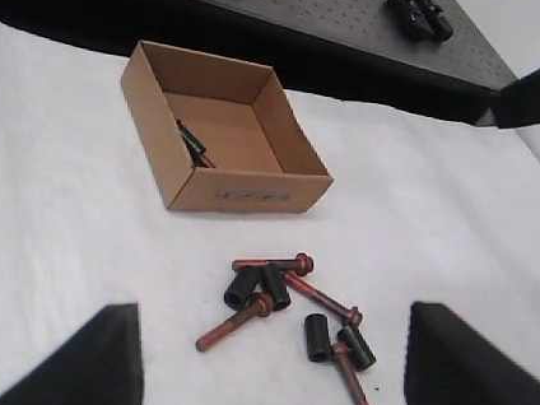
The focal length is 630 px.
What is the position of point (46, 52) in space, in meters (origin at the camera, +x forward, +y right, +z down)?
(0.557, -0.199, -0.133)

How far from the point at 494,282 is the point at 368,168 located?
189 millimetres

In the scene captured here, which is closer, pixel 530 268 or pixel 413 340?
pixel 413 340

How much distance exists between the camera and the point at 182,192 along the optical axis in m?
0.500

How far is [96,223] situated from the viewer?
469 mm

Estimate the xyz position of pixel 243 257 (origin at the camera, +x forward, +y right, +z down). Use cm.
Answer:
(52.8, -2.2, 4.6)

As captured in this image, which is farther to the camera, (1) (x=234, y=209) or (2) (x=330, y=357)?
(1) (x=234, y=209)

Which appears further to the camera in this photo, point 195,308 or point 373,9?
point 373,9

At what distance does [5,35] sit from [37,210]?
190 mm

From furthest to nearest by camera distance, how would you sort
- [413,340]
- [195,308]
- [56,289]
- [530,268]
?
[530,268], [195,308], [56,289], [413,340]

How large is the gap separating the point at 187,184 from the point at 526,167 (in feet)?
2.181

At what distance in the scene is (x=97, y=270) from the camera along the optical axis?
0.445 m

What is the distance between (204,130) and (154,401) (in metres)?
0.281

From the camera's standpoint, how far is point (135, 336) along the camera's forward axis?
11.8 cm

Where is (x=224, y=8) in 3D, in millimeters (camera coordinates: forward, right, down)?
(676, -49, -211)

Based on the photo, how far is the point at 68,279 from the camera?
16.85 inches

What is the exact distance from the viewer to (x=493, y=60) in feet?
3.442

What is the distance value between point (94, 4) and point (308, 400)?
425mm

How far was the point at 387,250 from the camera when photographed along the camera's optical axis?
645 mm

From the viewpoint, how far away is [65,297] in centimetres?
41.8

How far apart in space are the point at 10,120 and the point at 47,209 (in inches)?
3.42

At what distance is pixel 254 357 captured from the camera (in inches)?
18.50

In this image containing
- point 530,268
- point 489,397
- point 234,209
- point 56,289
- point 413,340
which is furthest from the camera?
point 530,268
